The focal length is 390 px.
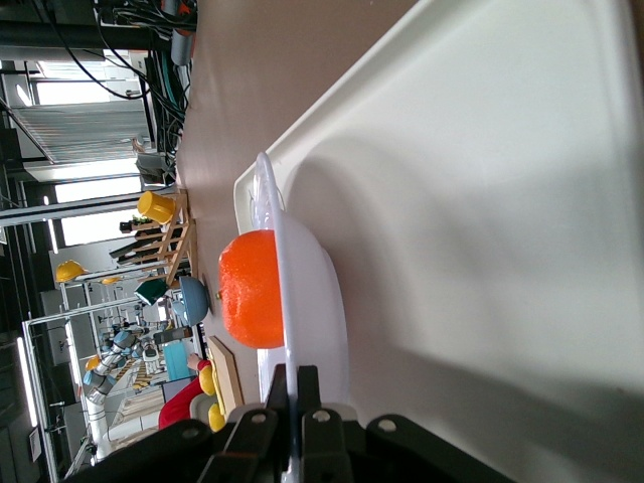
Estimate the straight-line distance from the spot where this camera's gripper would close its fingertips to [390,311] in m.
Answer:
0.057

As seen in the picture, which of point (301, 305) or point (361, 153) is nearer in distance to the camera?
point (301, 305)

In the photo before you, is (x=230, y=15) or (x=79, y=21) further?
(x=79, y=21)

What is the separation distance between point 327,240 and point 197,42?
0.437 metres

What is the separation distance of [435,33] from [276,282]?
0.129 meters

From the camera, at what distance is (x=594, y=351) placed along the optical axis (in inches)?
3.98

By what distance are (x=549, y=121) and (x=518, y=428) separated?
0.098 m

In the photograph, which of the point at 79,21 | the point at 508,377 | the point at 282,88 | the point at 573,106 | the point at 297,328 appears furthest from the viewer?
the point at 79,21

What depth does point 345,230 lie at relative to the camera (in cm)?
22.0

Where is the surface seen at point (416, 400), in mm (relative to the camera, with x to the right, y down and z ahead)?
(43, 74, 182)

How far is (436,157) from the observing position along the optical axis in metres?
0.143

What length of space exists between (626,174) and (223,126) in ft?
1.493

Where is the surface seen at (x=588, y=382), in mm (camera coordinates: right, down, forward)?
(71, 38, 104)

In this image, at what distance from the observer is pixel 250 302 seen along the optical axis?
20.0 centimetres

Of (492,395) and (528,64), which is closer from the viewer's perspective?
(528,64)

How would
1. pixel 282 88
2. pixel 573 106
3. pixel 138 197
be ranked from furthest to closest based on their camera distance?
1. pixel 138 197
2. pixel 282 88
3. pixel 573 106

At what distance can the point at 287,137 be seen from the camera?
24.9 cm

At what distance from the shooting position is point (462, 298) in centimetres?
14.3

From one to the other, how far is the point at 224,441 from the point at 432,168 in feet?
0.377

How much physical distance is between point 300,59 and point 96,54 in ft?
2.348

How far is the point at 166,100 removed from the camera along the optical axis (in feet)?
2.732

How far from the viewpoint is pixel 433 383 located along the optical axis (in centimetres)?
16.8

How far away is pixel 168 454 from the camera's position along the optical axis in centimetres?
9.9

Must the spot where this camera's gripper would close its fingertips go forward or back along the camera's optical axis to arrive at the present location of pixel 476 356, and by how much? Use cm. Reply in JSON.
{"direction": "back", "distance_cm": 2.3}

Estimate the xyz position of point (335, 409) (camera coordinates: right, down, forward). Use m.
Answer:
(0.004, 0.056, 0.132)

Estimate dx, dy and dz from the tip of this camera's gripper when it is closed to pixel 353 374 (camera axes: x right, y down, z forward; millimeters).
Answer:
(29, 22, 78)

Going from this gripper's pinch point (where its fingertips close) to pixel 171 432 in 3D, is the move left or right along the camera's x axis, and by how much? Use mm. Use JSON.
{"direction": "left", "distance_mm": 32}
